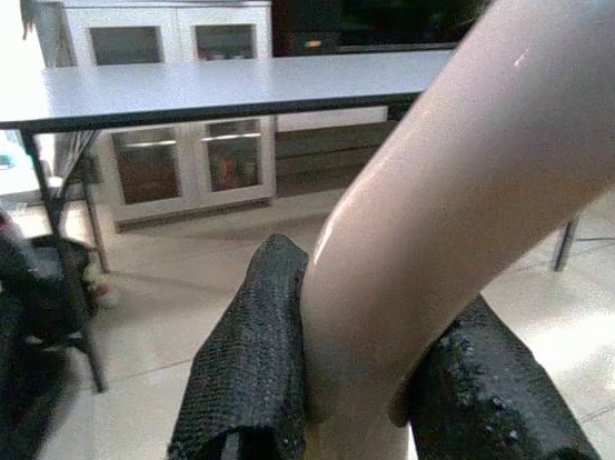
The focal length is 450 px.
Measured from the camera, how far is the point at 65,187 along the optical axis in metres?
0.91

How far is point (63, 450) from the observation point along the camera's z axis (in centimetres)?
91.1

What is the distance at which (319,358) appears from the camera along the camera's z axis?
0.07m

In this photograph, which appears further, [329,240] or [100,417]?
[100,417]

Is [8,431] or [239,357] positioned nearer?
[239,357]

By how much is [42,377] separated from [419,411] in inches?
43.20

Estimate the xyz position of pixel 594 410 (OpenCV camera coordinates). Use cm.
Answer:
(63.0, 39.7, 98.8)

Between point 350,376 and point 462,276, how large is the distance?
0.072ft

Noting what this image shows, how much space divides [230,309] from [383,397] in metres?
0.03

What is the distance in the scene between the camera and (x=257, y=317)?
6.1cm

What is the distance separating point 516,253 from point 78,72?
137.1cm

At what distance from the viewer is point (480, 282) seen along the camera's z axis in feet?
0.20

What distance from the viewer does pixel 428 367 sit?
0.07 metres

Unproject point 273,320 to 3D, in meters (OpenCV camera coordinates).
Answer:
(-0.005, 0.012, 0.061)

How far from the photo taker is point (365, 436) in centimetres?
7.3

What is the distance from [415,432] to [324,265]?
0.097 feet

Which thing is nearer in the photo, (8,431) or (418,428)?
(418,428)

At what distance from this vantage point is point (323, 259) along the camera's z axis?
6.6cm

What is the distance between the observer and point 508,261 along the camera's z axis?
6.0 centimetres

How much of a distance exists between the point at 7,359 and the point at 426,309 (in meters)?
1.04

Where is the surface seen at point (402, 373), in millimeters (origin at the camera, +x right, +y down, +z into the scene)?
(14, 21, 66)
